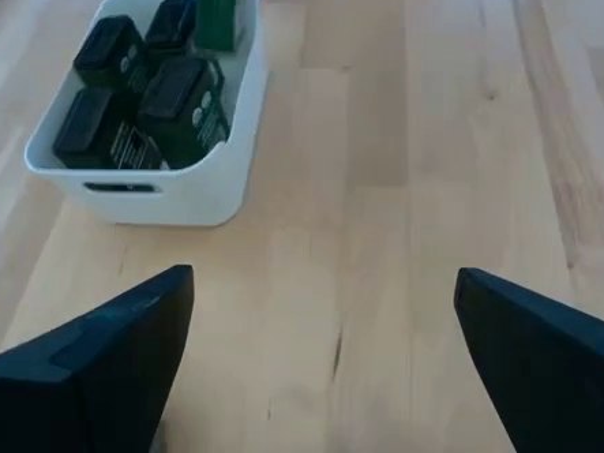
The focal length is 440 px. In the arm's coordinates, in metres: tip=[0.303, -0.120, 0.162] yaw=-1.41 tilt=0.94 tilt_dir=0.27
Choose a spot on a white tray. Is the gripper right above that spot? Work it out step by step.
White tray: pixel (197, 195)
Spot straight below the gripper: (336, 409)
Offset right in the image ≈ -0.080 m
Offset up in the image ≈ 0.126 m
Image right, in the arm's axes = (cos(yaw), sin(yaw)) = (cos(-1.41), sin(-1.41)) = (0.160, -0.987)
Image up, in the arm's axes = (-sin(yaw), cos(yaw)) = (0.987, 0.160)
Move = offset right × image right + offset up × image up = -0.080 × (0.160, -0.987) + 0.126 × (0.987, 0.160) = (0.112, 0.099) m
Target = tip + move = (0.303, -0.120) + (0.112, 0.099) = (0.415, -0.021) m
Length of the move = √(0.112² + 0.099²) = 0.149 m
Lined up (within 0.02 m)? 0.149 ≥ 0.02, so no
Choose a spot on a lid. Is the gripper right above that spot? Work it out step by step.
Lid: pixel (173, 83)
Spot straight below the gripper: (336, 409)
Offset right in the image ≈ -0.090 m
Offset up in the image ≈ 0.189 m
Image right, in the arm's axes = (cos(yaw), sin(yaw)) = (cos(-1.41), sin(-1.41)) = (0.160, -0.987)
Image up, in the arm's axes = (-sin(yaw), cos(yaw)) = (0.987, 0.160)
Move = offset right × image right + offset up × image up = -0.090 × (0.160, -0.987) + 0.189 × (0.987, 0.160) = (0.172, 0.119) m
Target = tip + move = (0.303, -0.120) + (0.172, 0.119) = (0.475, -0.001) m
Length of the move = √(0.172² + 0.119²) = 0.209 m
Lined up (within 0.02 m)? 0.209 ≥ 0.02, so no
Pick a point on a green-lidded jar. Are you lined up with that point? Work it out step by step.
Green-lidded jar: pixel (182, 118)
Spot straight below the gripper: (336, 409)
Offset right in the image ≈ -0.083 m
Offset up in the image ≈ 0.162 m
Image right, in the arm's axes = (cos(yaw), sin(yaw)) = (cos(-1.41), sin(-1.41)) = (0.160, -0.987)
Image up, in the arm's axes = (-sin(yaw), cos(yaw)) = (0.987, 0.160)
Move = offset right × image right + offset up × image up = -0.083 × (0.160, -0.987) + 0.162 × (0.987, 0.160) = (0.147, 0.108) m
Target = tip + move = (0.303, -0.120) + (0.147, 0.108) = (0.450, -0.012) m
Length of the move = √(0.147² + 0.108²) = 0.182 m
Lined up (within 0.02 m)? 0.182 ≥ 0.02, so no
